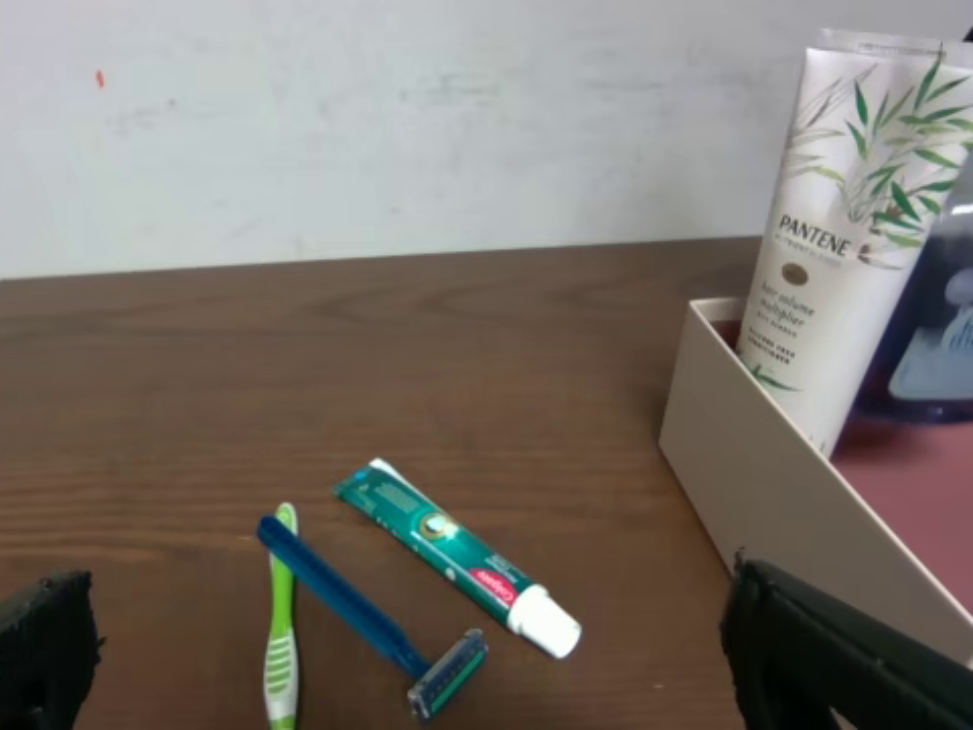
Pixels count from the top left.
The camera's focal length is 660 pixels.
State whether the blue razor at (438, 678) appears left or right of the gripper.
Right
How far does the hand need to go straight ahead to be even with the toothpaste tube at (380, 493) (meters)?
Approximately 0.197 m
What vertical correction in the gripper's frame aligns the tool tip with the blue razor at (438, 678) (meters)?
Down 0.142 m
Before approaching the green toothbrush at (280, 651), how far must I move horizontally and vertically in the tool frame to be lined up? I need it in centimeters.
Left 4.4 cm, then down 13.9 cm
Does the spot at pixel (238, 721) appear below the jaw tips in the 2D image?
Yes
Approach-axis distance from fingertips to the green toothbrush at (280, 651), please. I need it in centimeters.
Approximately 10.9 cm
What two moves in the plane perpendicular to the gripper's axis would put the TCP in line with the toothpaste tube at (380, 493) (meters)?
Left 0.008 m, then down 0.130 m
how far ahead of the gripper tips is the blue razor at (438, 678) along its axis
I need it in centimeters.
Approximately 9.9 cm
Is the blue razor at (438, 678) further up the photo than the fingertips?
No
